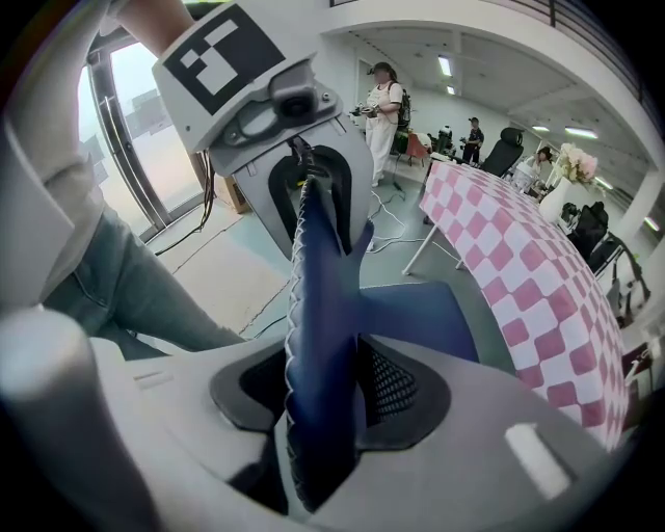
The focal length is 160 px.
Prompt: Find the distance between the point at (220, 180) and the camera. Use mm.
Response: 1338 millimetres or so.

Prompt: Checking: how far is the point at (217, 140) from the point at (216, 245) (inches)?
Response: ~59.7 inches

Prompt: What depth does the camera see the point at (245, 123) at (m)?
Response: About 0.078 metres.

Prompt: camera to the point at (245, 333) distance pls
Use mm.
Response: I'd estimate 796 millimetres.

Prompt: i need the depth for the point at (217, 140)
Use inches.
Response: 3.3 inches or so.

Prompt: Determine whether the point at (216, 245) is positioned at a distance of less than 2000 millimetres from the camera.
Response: Yes.

